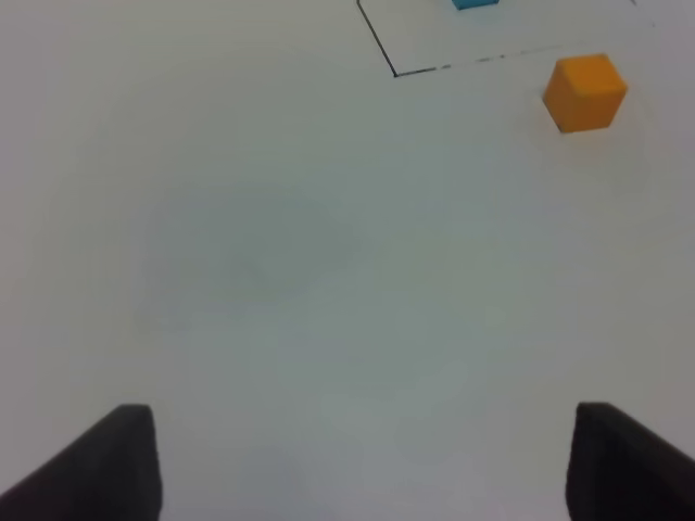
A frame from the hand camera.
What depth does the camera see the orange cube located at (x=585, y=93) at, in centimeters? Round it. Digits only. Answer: 47
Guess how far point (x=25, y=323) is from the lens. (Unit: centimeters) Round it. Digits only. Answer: 39
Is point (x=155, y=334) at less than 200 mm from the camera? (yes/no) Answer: No
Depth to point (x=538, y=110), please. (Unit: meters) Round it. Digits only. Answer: 0.51
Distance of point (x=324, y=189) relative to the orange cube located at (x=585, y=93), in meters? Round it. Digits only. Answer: 0.20
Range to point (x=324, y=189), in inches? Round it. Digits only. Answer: 18
